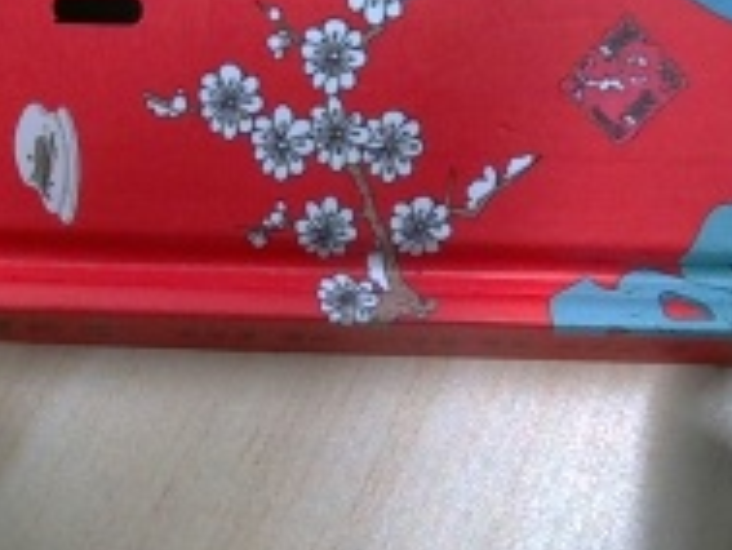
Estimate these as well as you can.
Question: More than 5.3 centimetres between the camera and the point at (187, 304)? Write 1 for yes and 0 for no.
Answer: 1

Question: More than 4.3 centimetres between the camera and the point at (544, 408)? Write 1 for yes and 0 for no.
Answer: 1

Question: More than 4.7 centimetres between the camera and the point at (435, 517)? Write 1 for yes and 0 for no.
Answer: 1

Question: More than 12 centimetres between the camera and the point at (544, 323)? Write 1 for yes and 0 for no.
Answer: 0

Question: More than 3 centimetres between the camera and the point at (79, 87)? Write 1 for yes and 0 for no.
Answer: 1

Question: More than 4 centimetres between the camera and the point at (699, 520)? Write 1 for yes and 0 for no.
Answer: 1

